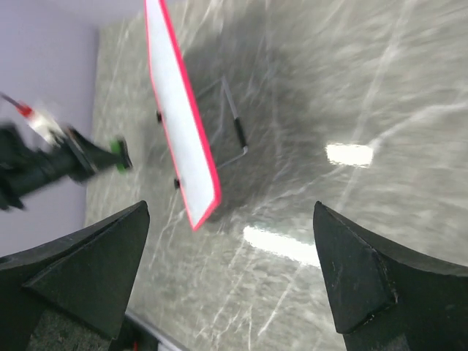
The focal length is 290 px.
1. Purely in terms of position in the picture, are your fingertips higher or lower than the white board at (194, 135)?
In the picture, the fingertips appear lower than the white board at (194, 135).
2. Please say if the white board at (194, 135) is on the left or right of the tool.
The answer is left.
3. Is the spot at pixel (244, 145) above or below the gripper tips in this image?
In the image, the spot at pixel (244, 145) is above the gripper tips.
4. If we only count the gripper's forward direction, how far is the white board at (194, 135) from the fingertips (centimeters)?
Estimated 14.9 cm.
